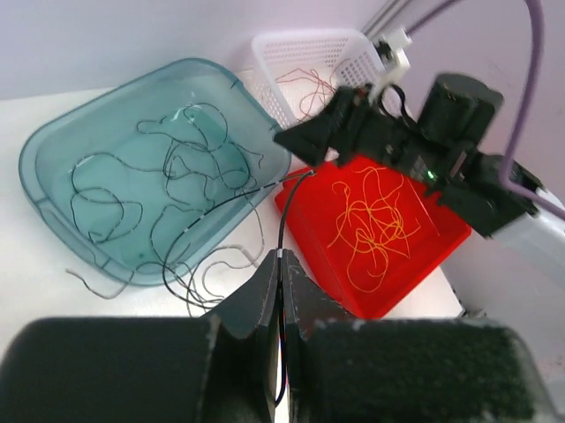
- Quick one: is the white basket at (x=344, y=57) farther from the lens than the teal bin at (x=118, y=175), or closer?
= farther
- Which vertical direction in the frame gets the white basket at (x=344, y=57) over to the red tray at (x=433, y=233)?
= down
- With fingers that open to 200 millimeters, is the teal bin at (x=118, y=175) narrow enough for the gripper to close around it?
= Nope
